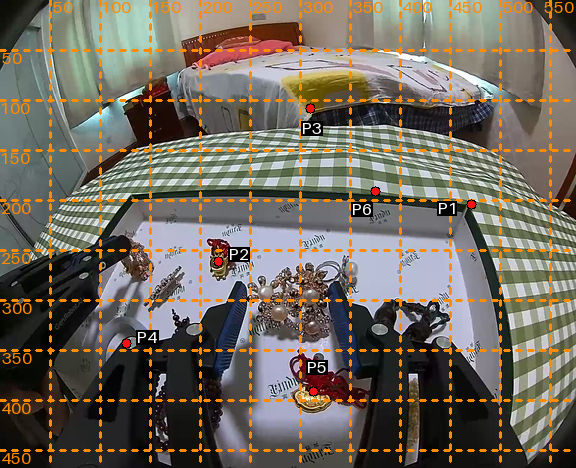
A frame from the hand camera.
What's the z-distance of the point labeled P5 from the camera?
0.10 metres.
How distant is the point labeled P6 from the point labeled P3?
0.28 metres.
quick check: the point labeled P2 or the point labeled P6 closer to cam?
The point labeled P2.
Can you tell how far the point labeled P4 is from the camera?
0.06 metres.
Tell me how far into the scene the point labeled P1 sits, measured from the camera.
0.18 metres.
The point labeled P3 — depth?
0.40 metres.
